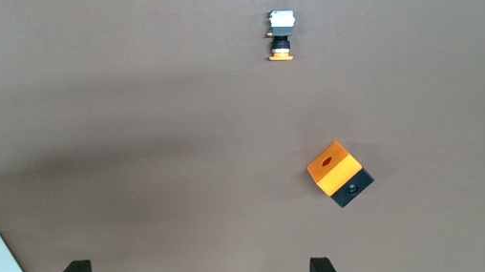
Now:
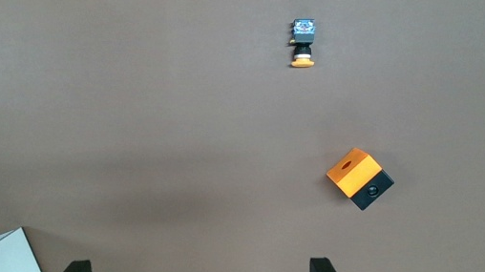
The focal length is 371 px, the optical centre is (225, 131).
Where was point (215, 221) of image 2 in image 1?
[196, 218]
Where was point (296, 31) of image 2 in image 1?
[273, 24]
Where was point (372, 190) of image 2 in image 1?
[352, 188]
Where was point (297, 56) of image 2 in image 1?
[275, 51]
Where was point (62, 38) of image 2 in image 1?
[18, 37]
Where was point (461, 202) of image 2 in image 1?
[439, 189]
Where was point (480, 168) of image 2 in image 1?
[460, 156]
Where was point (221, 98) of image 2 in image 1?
[195, 96]
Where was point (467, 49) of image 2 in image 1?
[453, 35]
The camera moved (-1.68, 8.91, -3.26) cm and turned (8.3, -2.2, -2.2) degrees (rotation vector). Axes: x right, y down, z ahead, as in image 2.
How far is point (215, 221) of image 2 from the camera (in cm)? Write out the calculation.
Same point in image 1: (196, 218)
Lens distortion: small
Corrected for the turn = (196, 218) rotated by (-8.3, 2.2, 2.2) degrees = (205, 276)
Shift in y = 276 - 221 = 55 px
Pixels from centre = 276 - 131 = 145 px
Depth = (focal length * move down - pixels from centre * move ahead) / shift = (371 * 8.91 - 145 * (-3.26)) / 55 = (3305.61 - (-472.7)) / 55 = 3778.31 / 55 = 68.7 cm
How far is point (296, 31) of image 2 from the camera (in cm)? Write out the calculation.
Same point in image 1: (273, 24)
Lens distortion: small
Corrected for the turn = (273, 24) rotated by (-8.3, 2.2, 2.2) degrees = (289, 82)
Shift in y = 82 - 31 = 51 px
Pixels from centre = 82 - 131 = -49 px
Depth = (focal length * move down - pixels from centre * move ahead) / shift = (371 * 8.91 - (-49) * (-3.26)) / 51 = (3305.61 - 159.74) / 51 = 3145.87 / 51 = 61.7 cm
